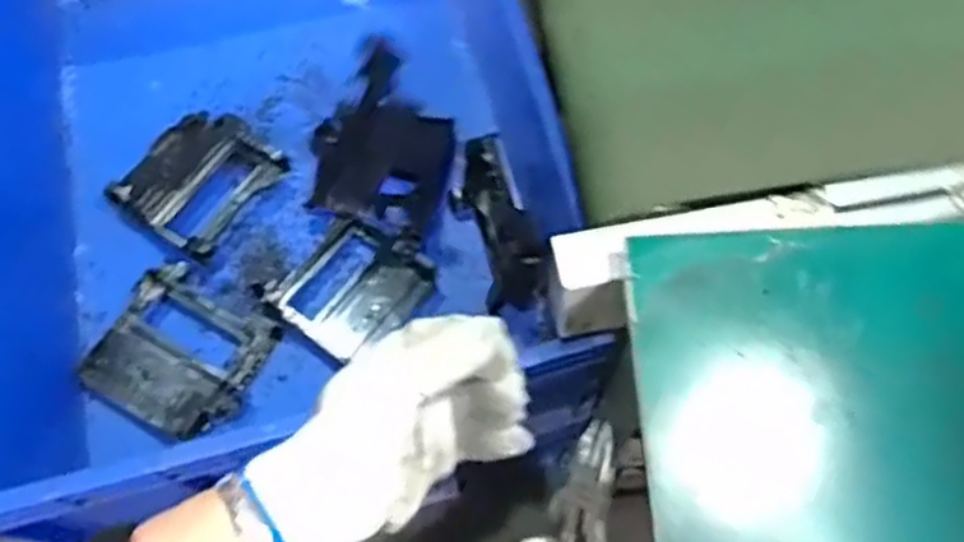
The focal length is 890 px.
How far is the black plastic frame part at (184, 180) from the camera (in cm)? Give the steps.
Edges: (238, 116), (137, 226)
True size ≈ 19.7 cm
Size in the image = √((238 − 137)² + (226 − 116)²) = 149 px
Depth = focal length × true size ÷ size in the image = 890 × 19.7 ÷ 149 = 117.7 cm
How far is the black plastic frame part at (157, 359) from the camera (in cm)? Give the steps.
Edges: (185, 262), (97, 398)
True size ≈ 19.4 cm
Size in the image = √((185 − 97)² + (398 − 262)²) = 162 px
Depth = focal length × true size ÷ size in the image = 890 × 19.4 ÷ 162 = 106.6 cm
